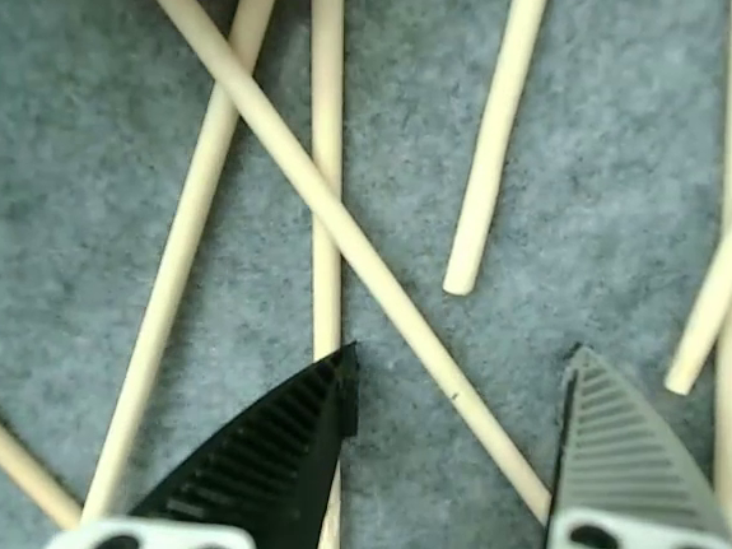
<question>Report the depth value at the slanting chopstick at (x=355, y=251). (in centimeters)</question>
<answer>Roughly 11.8 centimeters.</answer>
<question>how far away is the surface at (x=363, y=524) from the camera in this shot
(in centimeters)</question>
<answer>14.5 centimeters.</answer>
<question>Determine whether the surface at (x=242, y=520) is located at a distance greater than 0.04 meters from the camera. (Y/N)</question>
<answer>Y</answer>
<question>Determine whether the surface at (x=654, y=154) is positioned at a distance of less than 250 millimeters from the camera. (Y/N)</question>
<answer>Y</answer>
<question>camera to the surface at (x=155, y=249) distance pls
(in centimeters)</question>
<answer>That's 12.8 centimeters.</answer>
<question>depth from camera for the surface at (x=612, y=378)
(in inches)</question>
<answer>Maybe 4.2 inches.</answer>
